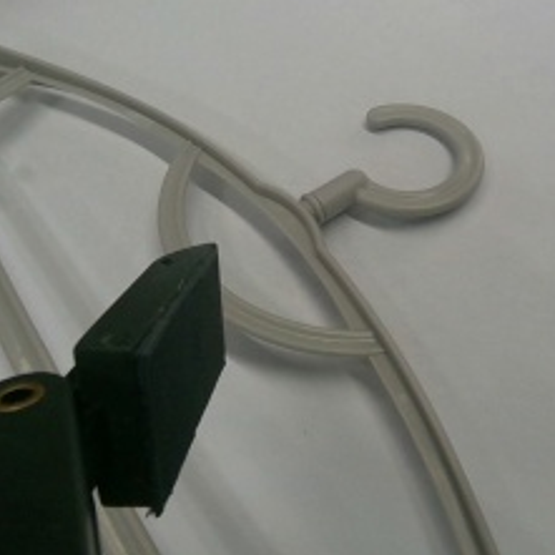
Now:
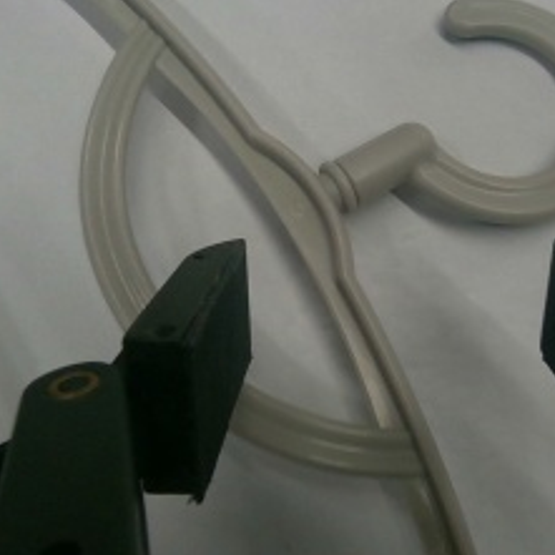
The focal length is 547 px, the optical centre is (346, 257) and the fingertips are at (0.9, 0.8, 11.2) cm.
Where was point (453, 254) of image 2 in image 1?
[391, 243]
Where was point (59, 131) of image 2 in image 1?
[138, 210]
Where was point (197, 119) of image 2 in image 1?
[222, 188]
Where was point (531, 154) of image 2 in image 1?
[430, 179]
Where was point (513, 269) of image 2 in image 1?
[433, 246]
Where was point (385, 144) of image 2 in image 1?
[338, 181]
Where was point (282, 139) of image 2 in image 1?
[275, 185]
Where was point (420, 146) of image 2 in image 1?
[359, 181]
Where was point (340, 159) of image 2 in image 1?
[312, 192]
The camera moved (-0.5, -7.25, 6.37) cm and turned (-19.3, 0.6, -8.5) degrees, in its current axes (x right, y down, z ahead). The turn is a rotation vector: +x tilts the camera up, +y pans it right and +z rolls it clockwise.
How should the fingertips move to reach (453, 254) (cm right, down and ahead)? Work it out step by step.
In image 1: (391, 243)
Lens distortion: small
Corrected for the turn = (391, 243) rotated by (19.3, -0.6, 8.5) degrees = (404, 58)
Shift in y = 58 − 254 = -196 px
Pixels from centre = 58 − 257 = -199 px
Depth = (focal length × move down − pixels from centre × move ahead) / shift = (547 × (-7.25) − (-199) × 6.37) / (-196) = (-3965.75 − (-1267.63)) / (-196) = -2698.12 / (-196) = 13.8 cm
Right of the camera = (x − centre x) × depth / focal length = (453 − 346) × 13.8 / 547 = 2.7 cm
Down from the camera = (y − centre y) × depth / focal length = (254 − 257) × 13.8 / 547 = -0.1 cm
Offset = (right, down, depth) − fingertips = (2.7, -0.1, 13.8) − (0.9, 0.8, 11.2) = (1.8, -0.9, 2.6) cm
If I closed now, would that point be between the fingertips? no
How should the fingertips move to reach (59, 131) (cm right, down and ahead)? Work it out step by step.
In image 1: (138, 210)
Lens distortion: small
Corrected for the turn = (138, 210) rotated by (19.3, -0.6, 8.5) degrees = (134, -25)
Shift in y = -25 − 131 = -156 px
Pixels from centre = -25 − 257 = -282 px
Depth = (focal length × move down − pixels from centre × move ahead) / shift = (547 × (-7.25) − (-282) × 6.37) / (-156) = (-3965.75 − (-1796.34)) / (-156) = -2169.41 / (-156) = 13.9 cm
Right of the camera = (x − centre x) × depth / focal length = (59 − 346) × 13.9 / 547 = -7.3 cm
Down from the camera = (y − centre y) × depth / focal length = (131 − 257) × 13.9 / 547 = -3.2 cm
Offset = (right, down, depth) − fingertips = (-7.3, -3.2, 13.9) − (0.9, 0.8, 11.2) = (-8.2, -4.0, 2.7) cm
If I closed now, would that point be between the fingertips? no
